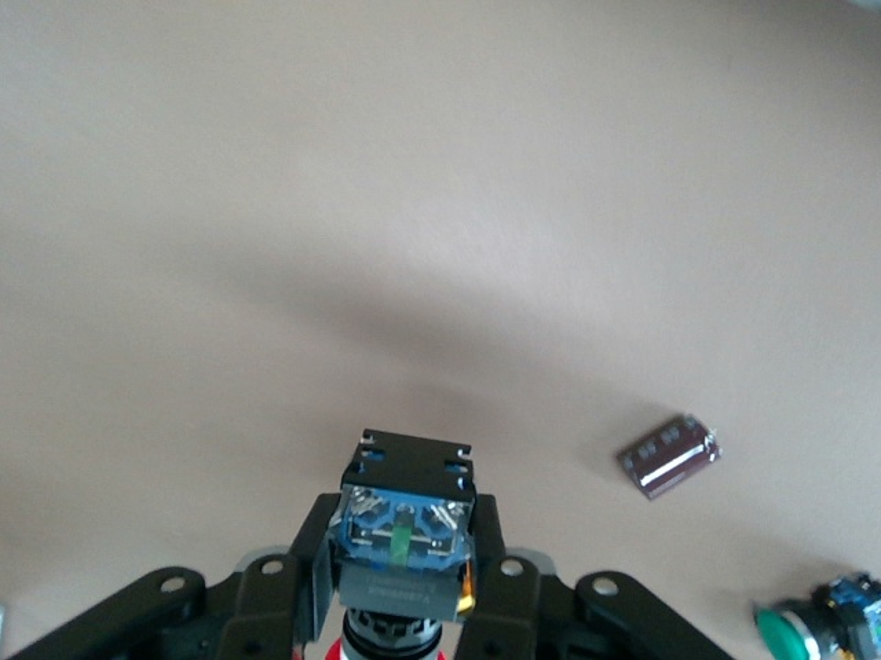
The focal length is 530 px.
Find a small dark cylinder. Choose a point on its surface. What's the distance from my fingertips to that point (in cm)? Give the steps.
Where the fingertips would meet: pixel (408, 525), depth ~ 16.4 cm
Small dark cylinder: pixel (669, 457), depth ~ 31.5 cm
Ahead = object depth - fingertip depth = 31.5 - 16.4 = 15.1 cm
Right of the fingertips ~ 14.5 cm
Down from the fingertips ~ 1.5 cm
Total distance = sqrt(ahead**2 + right**2 + down**2) = sqrt(15.1**2 + 14.5**2 + 1.5**2) = 21.0 cm
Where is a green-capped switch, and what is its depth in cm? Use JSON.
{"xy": [814, 630], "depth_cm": 32.6}
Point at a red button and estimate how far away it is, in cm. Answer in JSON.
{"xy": [405, 530], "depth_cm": 13.1}
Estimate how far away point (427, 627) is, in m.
0.141
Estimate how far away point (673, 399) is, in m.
0.331
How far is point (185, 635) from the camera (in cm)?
10.3
